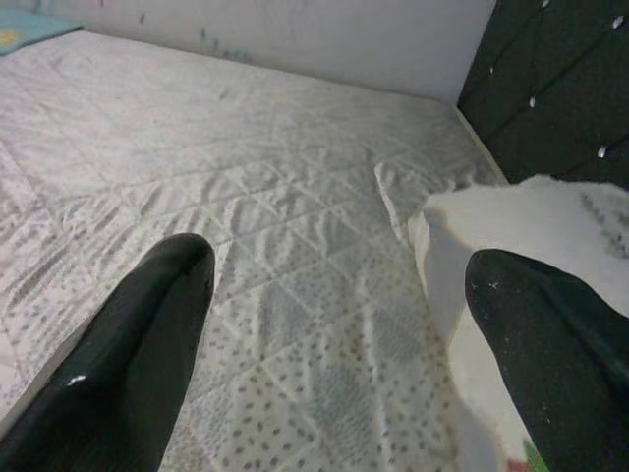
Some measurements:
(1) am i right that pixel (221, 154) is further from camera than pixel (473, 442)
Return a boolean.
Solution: true
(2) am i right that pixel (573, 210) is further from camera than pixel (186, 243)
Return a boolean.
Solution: true
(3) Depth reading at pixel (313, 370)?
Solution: about 0.461 m
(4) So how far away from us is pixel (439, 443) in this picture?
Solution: about 0.426 m
